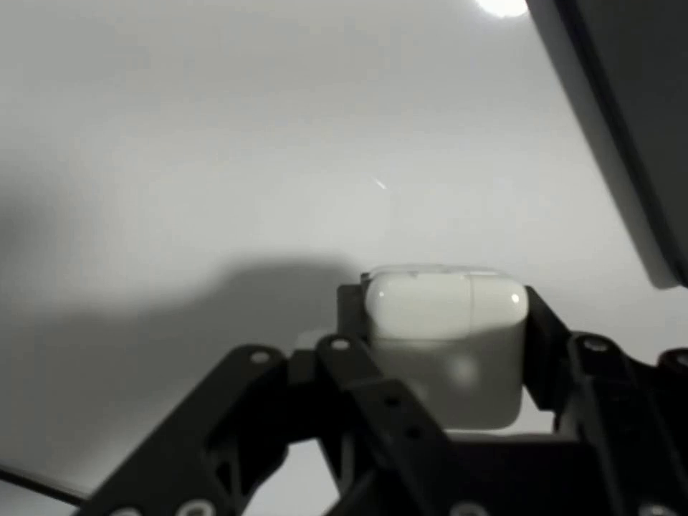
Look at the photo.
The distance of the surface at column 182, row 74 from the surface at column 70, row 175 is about 5.4 centimeters.
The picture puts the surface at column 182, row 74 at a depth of 18.5 centimeters.
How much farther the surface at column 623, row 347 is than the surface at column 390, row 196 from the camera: 5.6 centimeters.
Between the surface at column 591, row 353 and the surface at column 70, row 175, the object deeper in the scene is the surface at column 70, row 175.
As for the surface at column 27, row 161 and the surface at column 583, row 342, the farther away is the surface at column 27, row 161.
